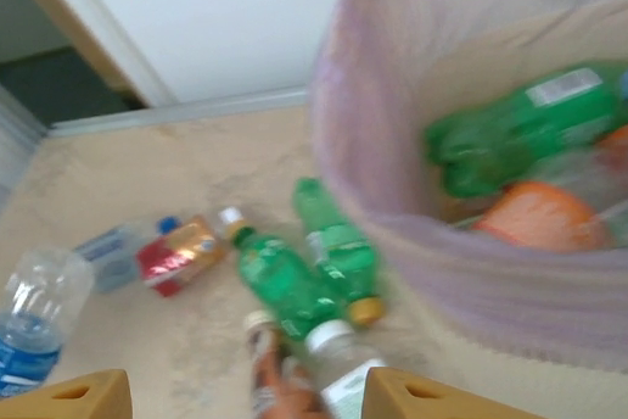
### After mirroring the image horizontally, which of the two has the larger x coordinate, the green bottle at pixel column 515, row 123 or the red-label bottle at pixel column 177, row 255?
the red-label bottle

### If the picture loses rows of pixels from its top, does the red-label bottle at pixel column 177, row 255 outlast the green bottle at pixel column 515, row 123?
yes

### When swapping the green bottle at pixel column 515, row 123 and the red-label bottle at pixel column 177, row 255, which object travels toward the right of the frame: the green bottle at pixel column 515, row 123 or the red-label bottle at pixel column 177, row 255?
the red-label bottle

### With only the camera's flash as light, would the green bottle at pixel column 515, row 123 receive less flash light than the red-label bottle at pixel column 177, row 255?
no

### If the camera faces along -z, as in OpenGL, which would have the larger z coordinate, the red-label bottle at pixel column 177, row 255 or the green bottle at pixel column 515, row 123?
the green bottle

